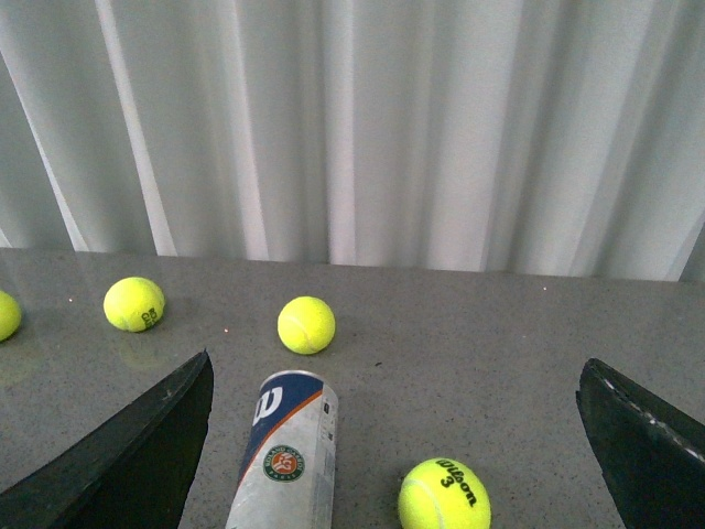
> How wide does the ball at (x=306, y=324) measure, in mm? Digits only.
68
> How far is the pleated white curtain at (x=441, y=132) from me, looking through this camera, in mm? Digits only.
617
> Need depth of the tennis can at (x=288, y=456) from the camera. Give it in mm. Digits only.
328
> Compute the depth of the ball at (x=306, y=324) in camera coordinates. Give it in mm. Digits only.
500
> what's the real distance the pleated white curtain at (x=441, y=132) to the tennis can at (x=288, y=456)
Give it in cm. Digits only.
47.4
